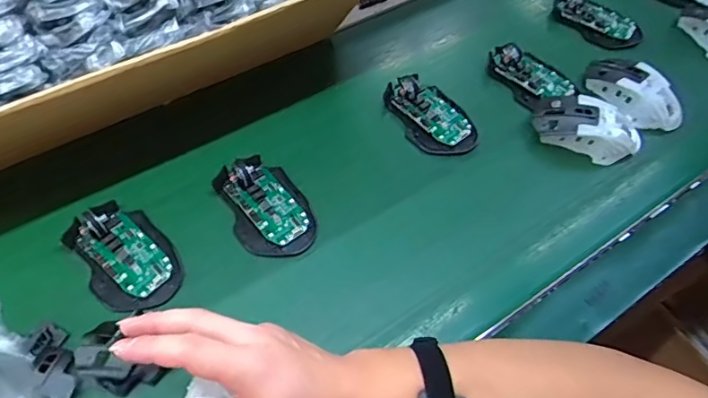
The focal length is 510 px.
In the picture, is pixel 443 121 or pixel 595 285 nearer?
pixel 595 285

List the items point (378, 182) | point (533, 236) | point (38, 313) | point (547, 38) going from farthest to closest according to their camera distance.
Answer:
1. point (547, 38)
2. point (378, 182)
3. point (533, 236)
4. point (38, 313)

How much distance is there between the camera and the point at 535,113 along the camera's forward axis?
0.562 meters

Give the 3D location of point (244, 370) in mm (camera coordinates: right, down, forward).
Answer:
(-68, 107, 320)

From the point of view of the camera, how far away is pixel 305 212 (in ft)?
1.608

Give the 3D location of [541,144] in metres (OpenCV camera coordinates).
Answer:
(0.200, -0.058, 0.547)

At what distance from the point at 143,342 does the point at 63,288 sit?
18.0 cm

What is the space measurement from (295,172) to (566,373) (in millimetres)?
411

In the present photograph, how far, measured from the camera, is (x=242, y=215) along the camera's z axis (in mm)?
492

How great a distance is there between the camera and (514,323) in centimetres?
46.7

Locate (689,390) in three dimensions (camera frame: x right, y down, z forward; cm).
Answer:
(23.3, 13.3, 35.7)

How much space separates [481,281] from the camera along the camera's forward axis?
538mm

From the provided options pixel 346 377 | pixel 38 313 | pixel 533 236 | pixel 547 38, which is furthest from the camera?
pixel 547 38

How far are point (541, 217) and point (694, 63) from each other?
1.168ft

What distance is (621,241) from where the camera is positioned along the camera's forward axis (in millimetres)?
501

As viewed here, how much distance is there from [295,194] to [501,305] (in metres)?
0.240

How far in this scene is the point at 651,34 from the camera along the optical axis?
705 millimetres

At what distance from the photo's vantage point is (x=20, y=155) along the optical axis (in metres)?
0.519

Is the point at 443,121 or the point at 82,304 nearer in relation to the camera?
the point at 82,304

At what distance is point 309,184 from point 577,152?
0.318 m

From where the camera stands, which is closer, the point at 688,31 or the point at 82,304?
the point at 82,304

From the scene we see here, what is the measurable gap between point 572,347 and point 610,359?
0.093 ft

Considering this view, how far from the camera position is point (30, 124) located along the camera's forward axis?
51.1 cm
